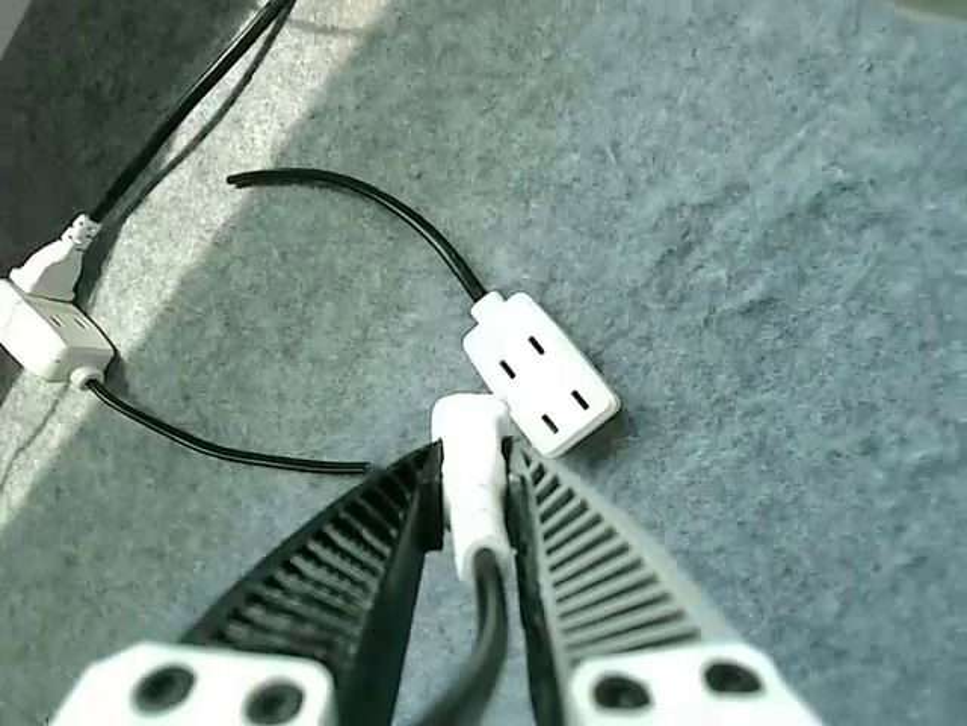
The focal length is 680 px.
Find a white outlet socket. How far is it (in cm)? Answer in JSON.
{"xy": [538, 375], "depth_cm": 21.1}
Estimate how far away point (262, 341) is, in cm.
26.8
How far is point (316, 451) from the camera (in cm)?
26.2
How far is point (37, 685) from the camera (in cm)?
31.6
